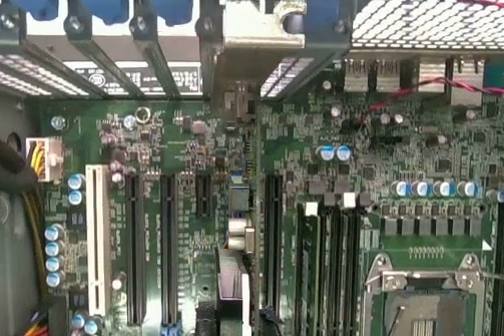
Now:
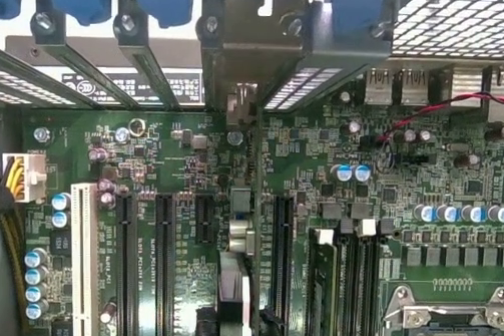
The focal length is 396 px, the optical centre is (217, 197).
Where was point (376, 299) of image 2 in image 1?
[358, 266]
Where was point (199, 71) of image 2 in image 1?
[198, 64]
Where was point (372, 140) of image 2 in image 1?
[351, 124]
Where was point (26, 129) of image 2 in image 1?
[44, 118]
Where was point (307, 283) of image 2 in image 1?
[296, 252]
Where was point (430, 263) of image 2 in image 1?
[405, 233]
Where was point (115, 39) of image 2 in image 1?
[131, 36]
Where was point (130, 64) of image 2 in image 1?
[141, 58]
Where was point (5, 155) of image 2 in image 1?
[28, 140]
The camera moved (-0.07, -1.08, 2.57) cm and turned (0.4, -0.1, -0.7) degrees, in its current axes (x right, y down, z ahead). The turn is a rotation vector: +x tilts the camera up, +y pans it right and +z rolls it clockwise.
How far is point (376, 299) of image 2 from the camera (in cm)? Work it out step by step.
Match in image 1: (358, 266)
Lens distortion: small
Corrected for the turn = (358, 266) rotated by (-0.4, 0.1, 0.7) degrees = (358, 271)
Parallax in y = 271 - 299 = -28 px
Pixels from centre = 271 - 197 = 74 px
Depth = (focal length * move down - pixels from centre * move ahead) / parallax = (396 * (-1.08) - 74 * 2.57) / (-28) = (-427.68 - 190.18) / (-28) = -617.86 / (-28) = 22.1 cm
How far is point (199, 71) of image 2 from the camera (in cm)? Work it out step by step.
Match in image 1: (198, 64)
Lens distortion: small
Corrected for the turn = (198, 64) rotated by (-0.4, 0.1, 0.7) degrees = (200, 67)
Parallax in y = 67 - 71 = -4 px, too small to triangulate
Depth: about 13.1 cm
